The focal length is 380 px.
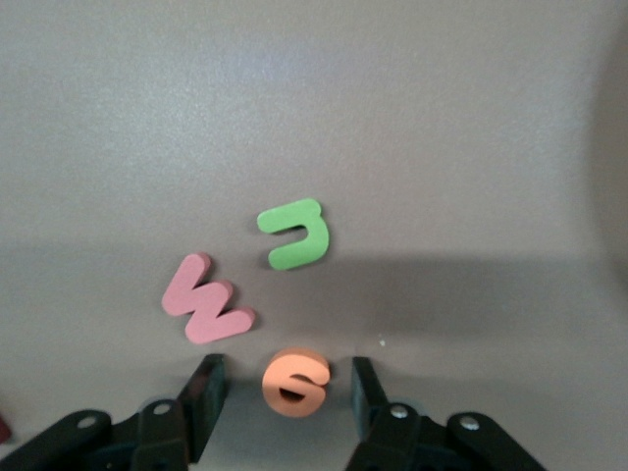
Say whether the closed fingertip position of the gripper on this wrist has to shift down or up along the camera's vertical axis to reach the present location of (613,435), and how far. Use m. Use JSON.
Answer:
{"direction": "down", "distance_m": 0.021}

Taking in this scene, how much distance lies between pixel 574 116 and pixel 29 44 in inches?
8.25

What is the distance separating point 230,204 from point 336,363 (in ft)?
0.250

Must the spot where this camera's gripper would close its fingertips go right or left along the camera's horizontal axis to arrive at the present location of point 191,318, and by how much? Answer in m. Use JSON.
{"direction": "left", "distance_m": 0.037}

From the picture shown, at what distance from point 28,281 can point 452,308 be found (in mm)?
171

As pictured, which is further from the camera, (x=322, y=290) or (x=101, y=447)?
(x=322, y=290)

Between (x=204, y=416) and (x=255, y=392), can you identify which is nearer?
(x=204, y=416)

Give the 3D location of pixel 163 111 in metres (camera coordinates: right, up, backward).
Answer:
(-0.059, 0.048, -0.146)

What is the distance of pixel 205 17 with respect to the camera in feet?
0.467

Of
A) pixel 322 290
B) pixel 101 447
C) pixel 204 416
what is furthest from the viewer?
pixel 322 290

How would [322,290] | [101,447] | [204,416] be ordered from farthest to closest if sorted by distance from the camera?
[322,290], [204,416], [101,447]

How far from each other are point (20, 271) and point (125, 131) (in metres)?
0.071

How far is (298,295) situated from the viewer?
0.151 m

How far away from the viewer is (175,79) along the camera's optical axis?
5.69 inches

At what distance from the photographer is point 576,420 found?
15.3 cm

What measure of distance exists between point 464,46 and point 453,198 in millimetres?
57

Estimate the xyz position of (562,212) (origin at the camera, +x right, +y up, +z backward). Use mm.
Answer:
(96, 10, -146)

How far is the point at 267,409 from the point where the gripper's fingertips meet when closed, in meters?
0.017

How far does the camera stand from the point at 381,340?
0.152 metres

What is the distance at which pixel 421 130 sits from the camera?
0.474 ft

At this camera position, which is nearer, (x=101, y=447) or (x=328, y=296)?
(x=101, y=447)

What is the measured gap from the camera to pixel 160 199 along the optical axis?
149mm

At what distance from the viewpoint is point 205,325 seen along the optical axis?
0.477ft

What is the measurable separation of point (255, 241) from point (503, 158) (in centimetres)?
10.1

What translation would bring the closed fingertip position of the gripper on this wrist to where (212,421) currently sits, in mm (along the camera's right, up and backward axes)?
(-28, -9, 23)

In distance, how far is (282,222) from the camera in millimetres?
141

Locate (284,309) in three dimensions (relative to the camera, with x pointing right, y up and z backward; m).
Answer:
(-0.013, -0.029, -0.151)
